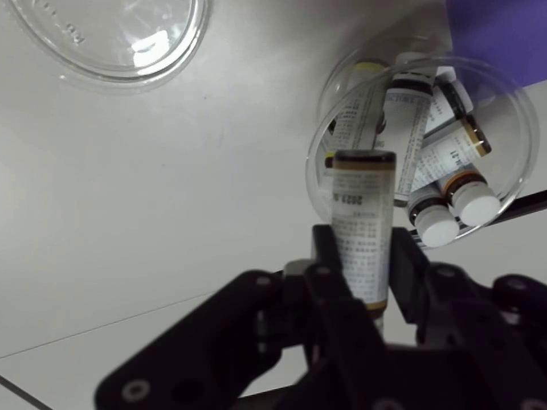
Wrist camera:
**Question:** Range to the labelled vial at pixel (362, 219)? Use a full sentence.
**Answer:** The camera is separated from the labelled vial at pixel (362, 219) by 154 millimetres.

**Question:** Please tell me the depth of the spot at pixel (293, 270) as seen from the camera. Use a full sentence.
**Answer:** Seen from the camera, the spot at pixel (293, 270) lies at a depth of 140 millimetres.

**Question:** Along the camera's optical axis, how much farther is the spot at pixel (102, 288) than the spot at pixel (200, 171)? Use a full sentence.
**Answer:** The front-to-back separation from the spot at pixel (200, 171) back to the spot at pixel (102, 288) is 73 millimetres.

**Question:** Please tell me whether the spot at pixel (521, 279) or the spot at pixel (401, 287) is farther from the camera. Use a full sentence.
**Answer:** Between the spot at pixel (521, 279) and the spot at pixel (401, 287), the greater distance from the camera belongs to the spot at pixel (401, 287).

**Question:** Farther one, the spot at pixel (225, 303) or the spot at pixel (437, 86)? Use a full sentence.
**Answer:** From the camera's viewpoint, the farther of the spot at pixel (225, 303) and the spot at pixel (437, 86) is the spot at pixel (437, 86).

